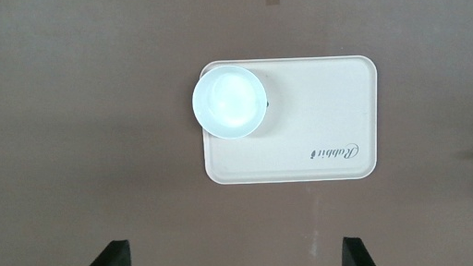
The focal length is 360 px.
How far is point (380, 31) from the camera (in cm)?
61.3
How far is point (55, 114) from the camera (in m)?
0.630
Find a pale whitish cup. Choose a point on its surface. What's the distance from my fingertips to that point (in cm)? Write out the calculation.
Where the fingertips would meet: pixel (238, 245), depth ≈ 16.4 cm
Pale whitish cup: pixel (230, 102), depth ≈ 61.2 cm
Ahead = object depth - fingertip depth = 61.2 - 16.4 = 44.8 cm
Right of the fingertips ≈ -4.1 cm
Down from the fingertips ≈ -7.6 cm
Distance = sqrt(ahead^2 + right^2 + down^2) = sqrt(44.8^2 + (-4.1)^2 + (-7.6)^2) = 45.6 cm
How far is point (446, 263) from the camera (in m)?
0.674
